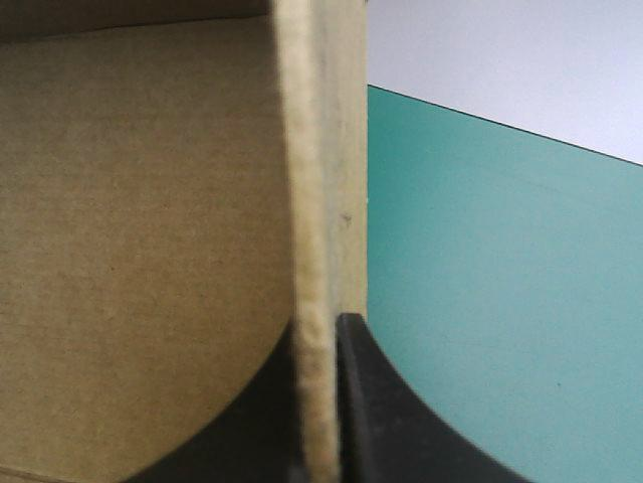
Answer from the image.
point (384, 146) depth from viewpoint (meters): 0.497
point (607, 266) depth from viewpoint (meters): 0.409
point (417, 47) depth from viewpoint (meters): 0.548
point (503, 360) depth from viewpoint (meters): 0.389
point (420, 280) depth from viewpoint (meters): 0.429
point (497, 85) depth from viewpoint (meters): 0.508
